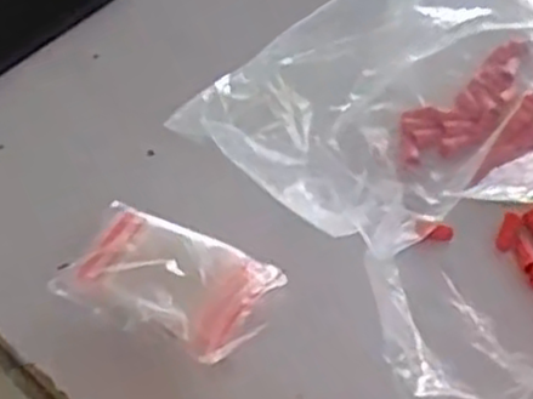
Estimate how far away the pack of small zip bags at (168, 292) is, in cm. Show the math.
Edges: (88, 246), (263, 327)
Real span ≈ 10.7 cm
Apparent span = sqrt((263 - 88)^2 + (327 - 246)^2) = 193 px
Focal length ≈ 900 px
Depth = focal length * real span / apparent span = 900 * 10.7 / 193 = 49.9 cm
